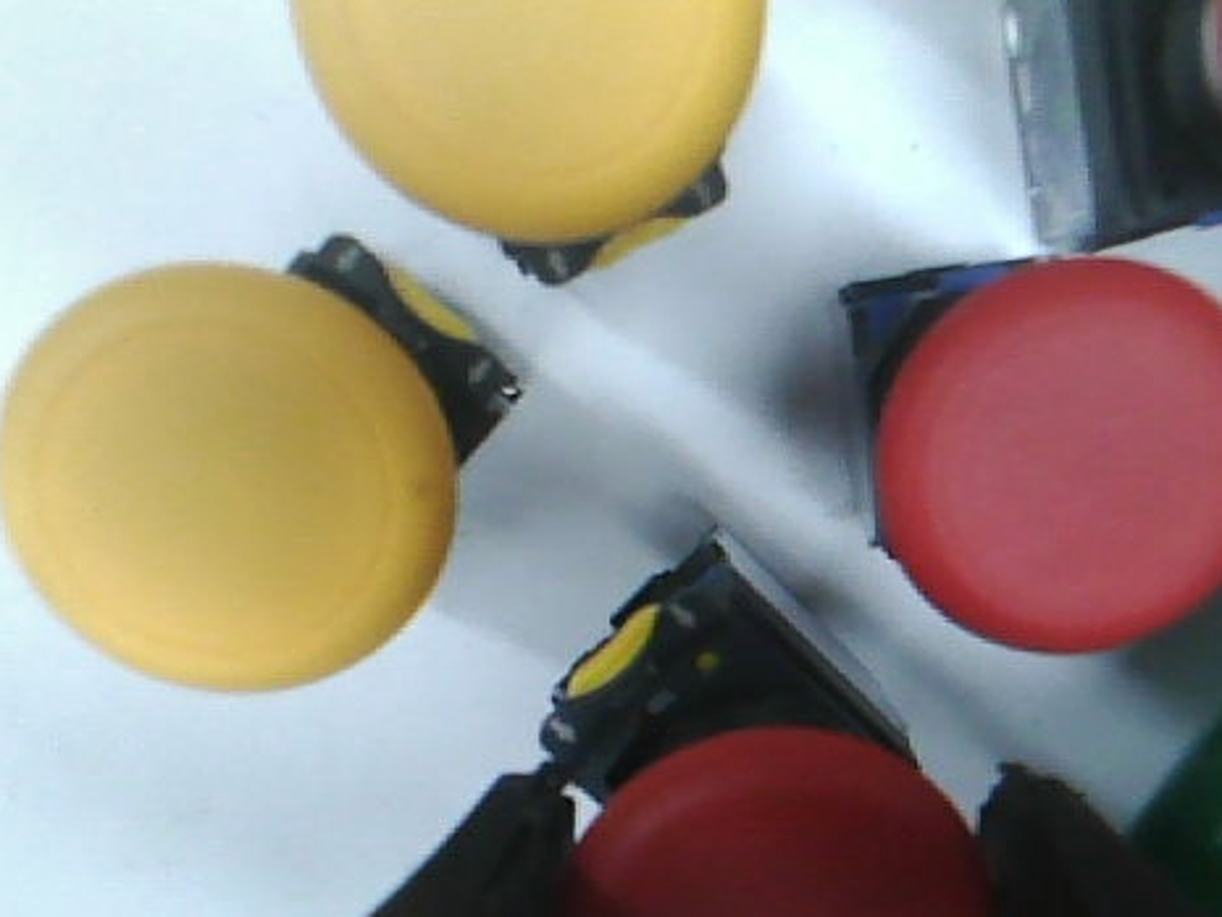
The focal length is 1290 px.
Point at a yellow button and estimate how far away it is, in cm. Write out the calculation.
Position in the image: (229, 455)
Edges: (227, 266), (227, 687)
Apparent span = 687 - 266 = 421 px
Real span: about 3.7 cm
Distance from the camera = focal length * real span / apparent span = 1290 * 3.7 / 421 = 11.3 cm
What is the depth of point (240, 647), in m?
0.12
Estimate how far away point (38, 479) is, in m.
0.11
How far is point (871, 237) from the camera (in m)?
0.19
